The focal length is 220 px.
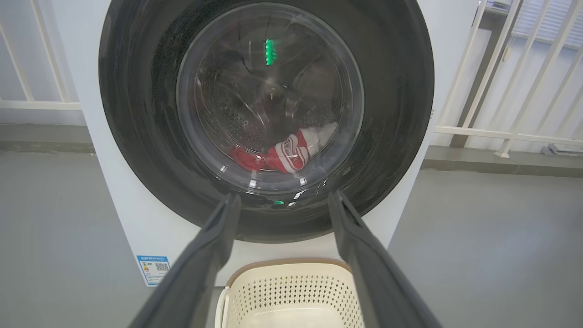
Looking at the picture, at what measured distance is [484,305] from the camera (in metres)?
0.545

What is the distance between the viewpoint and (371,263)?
0.068 m

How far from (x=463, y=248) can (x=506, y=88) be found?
0.948 m

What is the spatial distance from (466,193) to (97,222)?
1.509m

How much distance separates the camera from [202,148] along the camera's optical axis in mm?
390

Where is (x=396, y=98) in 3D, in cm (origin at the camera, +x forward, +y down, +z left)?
(32.1, -8.8, -15.5)

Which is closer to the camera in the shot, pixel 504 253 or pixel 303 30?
pixel 303 30

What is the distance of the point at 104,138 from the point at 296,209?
33.1 centimetres

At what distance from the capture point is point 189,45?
30.4 centimetres

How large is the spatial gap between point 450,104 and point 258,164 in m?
1.224

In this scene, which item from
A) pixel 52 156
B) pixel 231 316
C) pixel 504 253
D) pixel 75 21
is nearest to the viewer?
pixel 75 21

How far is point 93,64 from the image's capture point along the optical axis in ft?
0.955

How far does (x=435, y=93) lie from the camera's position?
0.352 m

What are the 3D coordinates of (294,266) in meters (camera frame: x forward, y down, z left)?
(0.486, 0.237, -0.009)

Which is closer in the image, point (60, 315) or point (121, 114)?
point (121, 114)

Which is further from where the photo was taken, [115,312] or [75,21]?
[115,312]

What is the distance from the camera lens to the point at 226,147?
0.443 metres

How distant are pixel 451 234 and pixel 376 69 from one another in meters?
0.771

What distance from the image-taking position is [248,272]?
0.461 meters

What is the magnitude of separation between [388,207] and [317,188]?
6.44 inches

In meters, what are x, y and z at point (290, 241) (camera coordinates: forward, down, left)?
(0.417, 0.155, -0.001)

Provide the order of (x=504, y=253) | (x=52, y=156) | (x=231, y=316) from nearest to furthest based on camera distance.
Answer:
(x=231, y=316)
(x=504, y=253)
(x=52, y=156)

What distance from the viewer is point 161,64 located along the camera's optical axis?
11.87 inches
